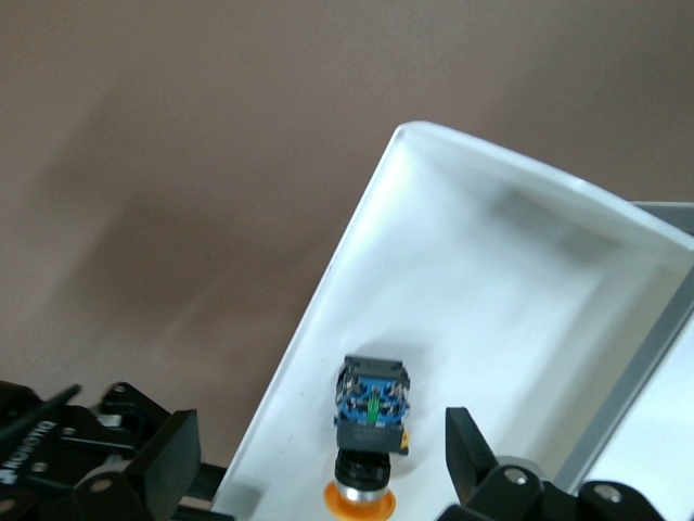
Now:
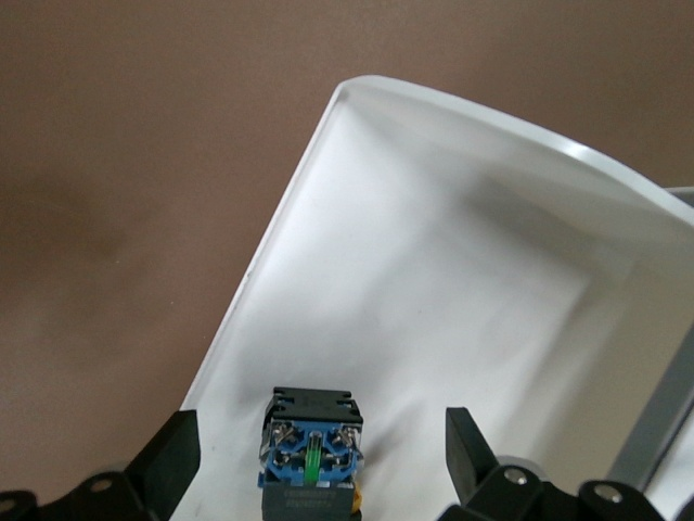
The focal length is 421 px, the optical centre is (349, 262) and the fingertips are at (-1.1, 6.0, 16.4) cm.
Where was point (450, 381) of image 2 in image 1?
[483, 353]
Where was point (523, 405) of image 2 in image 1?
[544, 376]
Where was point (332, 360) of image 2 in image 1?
[388, 335]
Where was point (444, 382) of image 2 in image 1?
[477, 354]
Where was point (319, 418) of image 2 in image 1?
[378, 377]
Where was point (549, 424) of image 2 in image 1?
[567, 395]
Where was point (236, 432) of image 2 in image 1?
[318, 384]
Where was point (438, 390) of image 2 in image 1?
[472, 360]
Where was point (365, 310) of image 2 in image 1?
[415, 297]
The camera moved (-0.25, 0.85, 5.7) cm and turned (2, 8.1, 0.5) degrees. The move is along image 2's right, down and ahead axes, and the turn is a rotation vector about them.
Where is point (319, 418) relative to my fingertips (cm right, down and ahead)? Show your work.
Match in image 1: (378, 377)
Lens distortion: small
Without the rotation = (378, 377) rotated by (-2, -8.1, -0.5) degrees = (319, 393)
Shift in y = 393 − 418 = -25 px
Pixels from centre = 393 − 262 = 131 px
Depth = (focal length × move down − pixels from centre × move ahead) / shift = (421 × 0.85 − 131 × 5.7) / (-25) = (357.85 − 746.7) / (-25) = -388.85 / (-25) = 15.6 cm
Right of the camera = (x − centre x) × depth / focal length = (319 − 349) × 15.6 / 421 = -1.1 cm
Down from the camera = (y − centre y) × depth / focal length = (418 − 262) × 15.6 / 421 = 5.8 cm
From the fingertips = (right, down, depth) − fingertips = (-1.1, 5.8, 15.6) − (-1.1, 6.0, 16.4) = (0.0, -0.2, -0.8) cm
Between the fingers? yes
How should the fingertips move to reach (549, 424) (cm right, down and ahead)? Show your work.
Match in image 1: (567, 395)
Lens distortion: small
Without the rotation = (567, 395) rotated by (-2, -8.1, -0.5) degrees = (499, 401)
Shift in x = 499 − 549 = -50 px
Pixels from centre = 499 − 349 = 150 px
Depth = (focal length × move right − pixels from centre × move ahead) / shift = (421 × (-0.25) − 150 × 5.7) / (-50) = (-105.25 − 855) / (-50) = -960.25 / (-50) = 19.2 cm
Right of the camera = (x − centre x) × depth / focal length = (549 − 349) × 19.2 / 421 = 9.1 cm
Down from the camera = (y − centre y) × depth / focal length = (424 − 262) × 19.2 / 421 = 7.4 cm
From the fingertips = (right, down, depth) − fingertips = (9.1, 7.4, 19.2) − (-1.1, 6.0, 16.4) = (10.2, 1.4, 2.8) cm
Between the fingers? no
